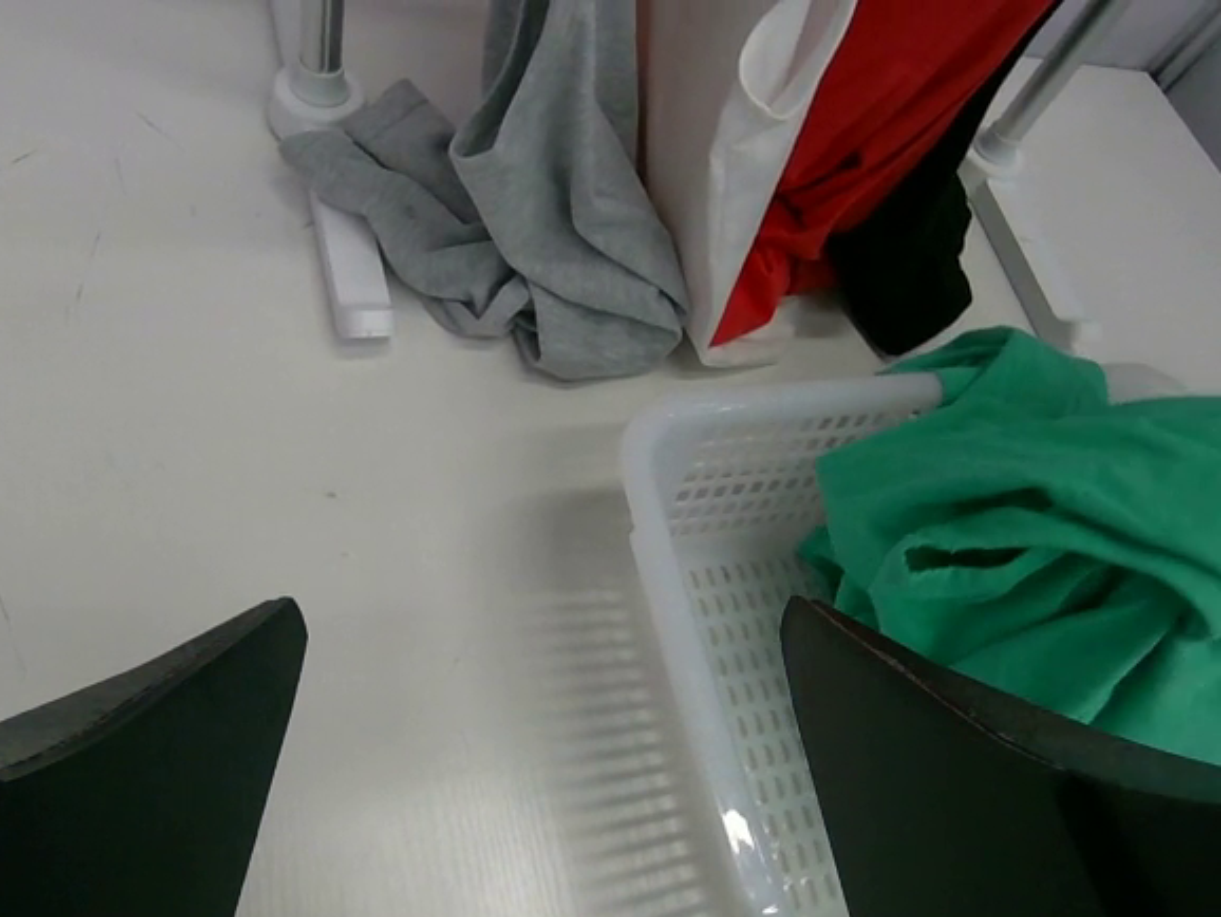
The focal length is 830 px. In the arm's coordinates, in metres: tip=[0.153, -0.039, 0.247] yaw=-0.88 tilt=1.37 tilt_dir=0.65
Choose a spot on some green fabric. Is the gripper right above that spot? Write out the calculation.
Green fabric: at (1025, 533)
Spot straight below the gripper: (437, 810)
Error right in the picture ≈ 0.208 m
Error up in the picture ≈ 0.087 m
Picture right, in the arm's axes = (cos(yaw), sin(yaw)) = (cos(-0.88), sin(-0.88)) = (0.637, -0.771)
Picture up, in the arm's axes = (-sin(yaw), cos(yaw)) = (0.771, 0.637)
Move = error right × picture right + error up × picture up = 0.208 × (0.637, -0.771) + 0.087 × (0.771, 0.637) = (0.200, -0.105) m
Goal = tip + move = (0.153, -0.039) + (0.200, -0.105) = (0.353, -0.144) m
Length of the move = √(0.200² + (-0.105)²) = 0.226 m
Lined up (within 0.02 m)? 0.226 ≥ 0.02, so no
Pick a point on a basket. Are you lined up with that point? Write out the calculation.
Basket: at (721, 476)
Spot straight below the gripper: (437, 810)
Error right in the picture ≈ 0.123 m
Error up in the picture ≈ 0.151 m
Picture right, in the arm's axes = (cos(yaw), sin(yaw)) = (cos(-0.88), sin(-0.88)) = (0.637, -0.771)
Picture up, in the arm's axes = (-sin(yaw), cos(yaw)) = (0.771, 0.637)
Move = error right × picture right + error up × picture up = 0.123 × (0.637, -0.771) + 0.151 × (0.771, 0.637) = (0.195, 0.001) m
Goal = tip + move = (0.153, -0.039) + (0.195, 0.001) = (0.348, -0.038) m
Length of the move = √(0.195² + 0.001²) = 0.195 m
Lined up (within 0.02 m)? 0.195 ≥ 0.02, so no
